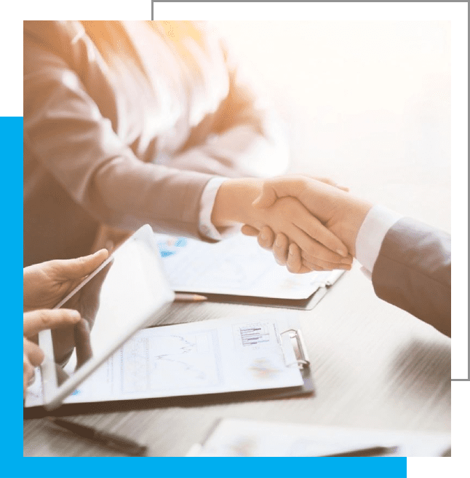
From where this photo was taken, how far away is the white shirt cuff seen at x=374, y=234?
approx. 0.95 m
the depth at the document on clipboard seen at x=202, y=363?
approx. 0.89 m
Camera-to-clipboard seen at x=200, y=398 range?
approx. 0.86 m
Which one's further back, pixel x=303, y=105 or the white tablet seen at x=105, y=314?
pixel x=303, y=105
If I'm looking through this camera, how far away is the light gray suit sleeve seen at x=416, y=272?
approx. 0.91 m
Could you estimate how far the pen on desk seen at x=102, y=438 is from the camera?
approx. 0.83 m
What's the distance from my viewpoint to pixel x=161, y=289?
approx. 0.85 m
